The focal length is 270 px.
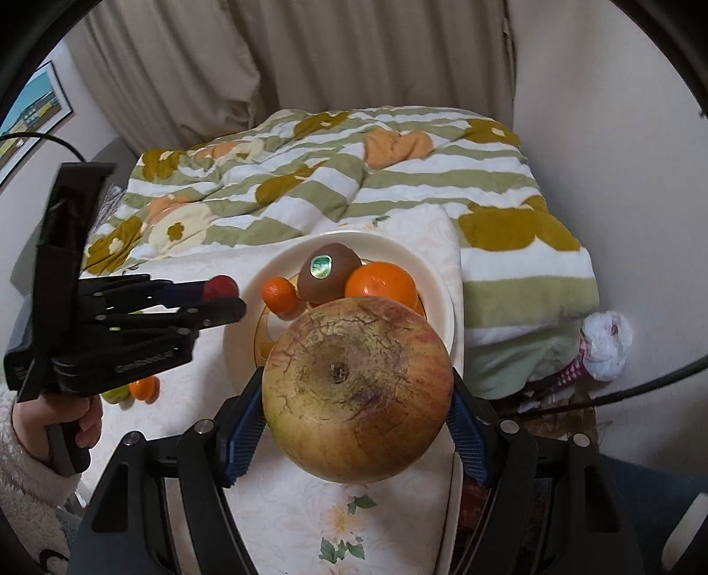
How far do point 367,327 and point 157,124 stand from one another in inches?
69.88

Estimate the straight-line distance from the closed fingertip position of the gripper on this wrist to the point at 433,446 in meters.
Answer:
0.10

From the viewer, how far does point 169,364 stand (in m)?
0.11

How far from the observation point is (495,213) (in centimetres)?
42.1

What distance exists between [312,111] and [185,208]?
0.83 metres

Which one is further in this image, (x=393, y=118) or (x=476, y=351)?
(x=393, y=118)

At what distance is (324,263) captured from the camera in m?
0.23

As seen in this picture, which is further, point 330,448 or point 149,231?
point 149,231

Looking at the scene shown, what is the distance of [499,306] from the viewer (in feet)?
1.22

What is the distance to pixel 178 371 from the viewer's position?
260 millimetres

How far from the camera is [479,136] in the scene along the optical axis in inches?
27.51

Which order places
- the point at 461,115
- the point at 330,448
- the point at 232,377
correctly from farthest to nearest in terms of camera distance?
the point at 461,115 > the point at 232,377 > the point at 330,448

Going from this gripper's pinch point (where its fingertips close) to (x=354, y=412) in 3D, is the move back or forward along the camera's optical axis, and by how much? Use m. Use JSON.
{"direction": "back", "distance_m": 0.057}

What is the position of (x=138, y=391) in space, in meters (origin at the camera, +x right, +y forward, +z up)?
(-0.250, 0.228, -0.104)

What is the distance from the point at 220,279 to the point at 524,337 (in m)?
0.46

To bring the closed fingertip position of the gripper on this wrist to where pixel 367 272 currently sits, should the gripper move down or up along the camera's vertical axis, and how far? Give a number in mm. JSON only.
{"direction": "up", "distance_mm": 60}

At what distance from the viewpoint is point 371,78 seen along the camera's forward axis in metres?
0.92

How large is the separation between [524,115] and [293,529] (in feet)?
4.29

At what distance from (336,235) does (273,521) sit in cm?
27.8

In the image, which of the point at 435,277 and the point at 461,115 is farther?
the point at 461,115

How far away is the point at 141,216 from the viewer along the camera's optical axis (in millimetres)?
804

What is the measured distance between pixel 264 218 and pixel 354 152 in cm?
32.3

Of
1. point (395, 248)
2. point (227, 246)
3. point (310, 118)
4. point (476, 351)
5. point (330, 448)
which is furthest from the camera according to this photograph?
point (310, 118)

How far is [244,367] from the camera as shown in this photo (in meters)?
0.23

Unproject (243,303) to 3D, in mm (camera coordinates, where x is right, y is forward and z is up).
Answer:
(-82, 190, -1)

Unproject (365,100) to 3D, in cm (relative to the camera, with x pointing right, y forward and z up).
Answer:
(5.5, 104.0, 96.9)

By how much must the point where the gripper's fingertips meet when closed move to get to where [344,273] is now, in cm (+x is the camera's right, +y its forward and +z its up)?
(-0.9, 10.2, 6.1)
